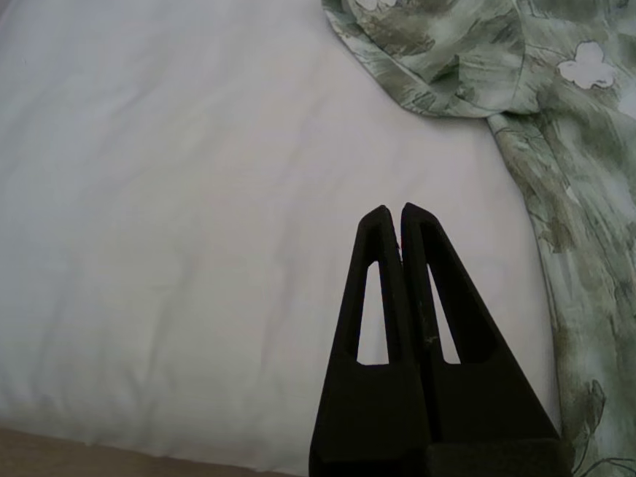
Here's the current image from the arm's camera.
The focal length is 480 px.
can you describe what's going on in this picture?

a black gripper with its two fingers nearly closed is held over a plain white cloth surface that looks a bit wrinkled. a green and white patterned fabric is bunched up at the top right and runs down the right side.

Would you say the sheet near (106, 192) sits under 16 centimeters away from the camera? Write 1 for yes and 0 for no.

0

What distance is point (391, 168) from the camera at in cm?

Approximately 30.4 centimeters

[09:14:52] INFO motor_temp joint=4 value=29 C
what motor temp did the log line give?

29 C

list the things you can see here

black gripper fingers, white cloth, green patterned fabric

the depth at point (518, 62) in cm?

Approximately 31.4 centimeters

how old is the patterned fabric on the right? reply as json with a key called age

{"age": "can't tell from the photo"}

